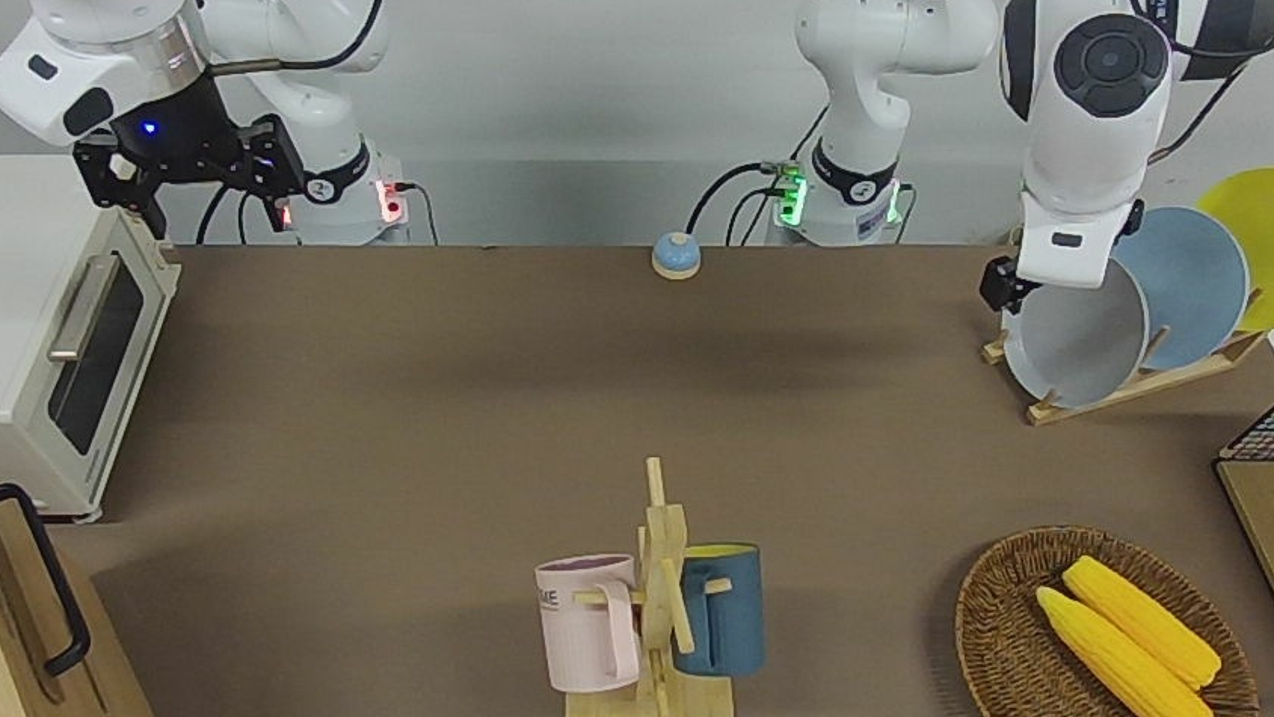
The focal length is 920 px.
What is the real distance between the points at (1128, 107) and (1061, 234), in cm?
13.6
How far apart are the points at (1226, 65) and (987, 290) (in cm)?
27.0
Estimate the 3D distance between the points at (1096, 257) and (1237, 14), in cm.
18.5
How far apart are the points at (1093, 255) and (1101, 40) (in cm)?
17.5
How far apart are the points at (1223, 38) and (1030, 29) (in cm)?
12.8
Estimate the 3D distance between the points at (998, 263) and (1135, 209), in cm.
12.7
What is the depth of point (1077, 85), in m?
0.63
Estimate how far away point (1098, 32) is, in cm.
62.4
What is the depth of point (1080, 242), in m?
0.73
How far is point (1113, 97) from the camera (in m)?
0.62
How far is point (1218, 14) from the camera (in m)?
0.65
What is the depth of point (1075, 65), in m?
0.63
